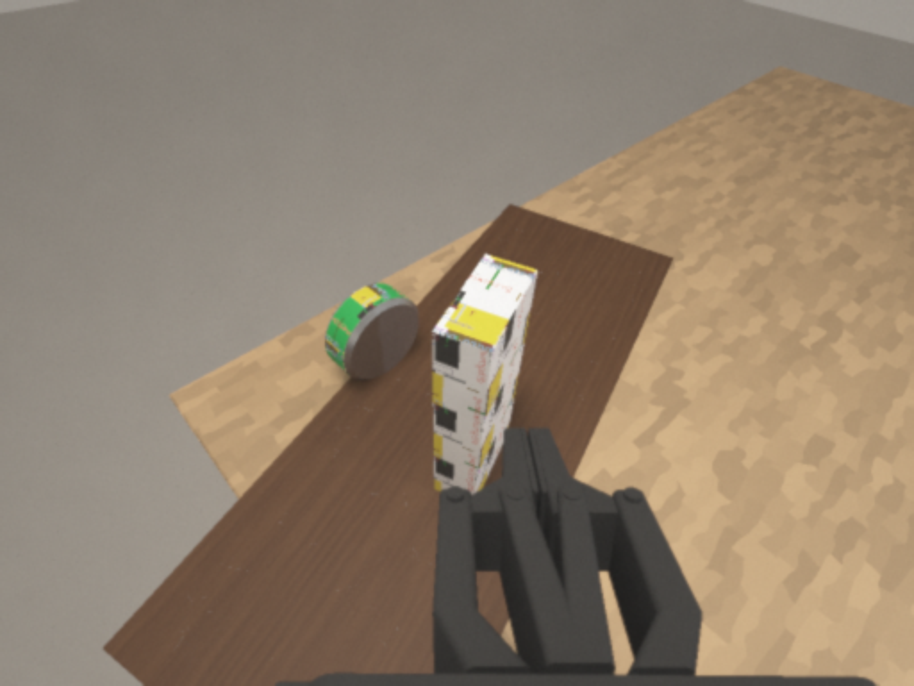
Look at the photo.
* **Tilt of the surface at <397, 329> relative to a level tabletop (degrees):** 90
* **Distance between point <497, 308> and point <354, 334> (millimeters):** 170
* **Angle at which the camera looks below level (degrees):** 48
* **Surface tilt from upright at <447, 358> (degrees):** 0
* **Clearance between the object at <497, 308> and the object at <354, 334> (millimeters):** 89
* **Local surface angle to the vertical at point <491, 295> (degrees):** 90
